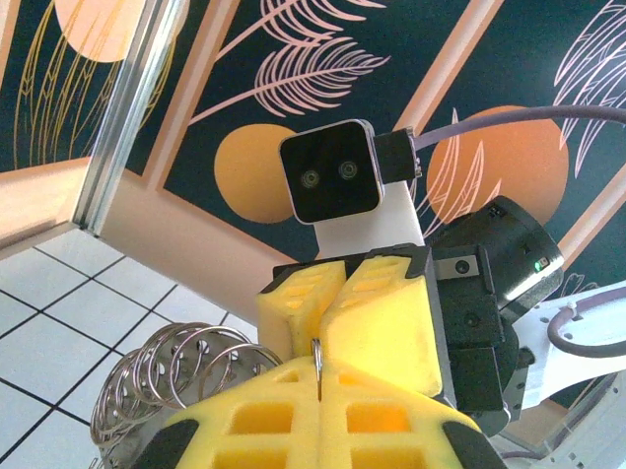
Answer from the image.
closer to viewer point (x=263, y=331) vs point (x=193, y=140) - point (x=263, y=331)
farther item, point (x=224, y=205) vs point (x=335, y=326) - point (x=224, y=205)
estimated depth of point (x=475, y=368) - 15.3 centimetres
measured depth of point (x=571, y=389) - 75.4 centimetres
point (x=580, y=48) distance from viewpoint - 57.7 centimetres
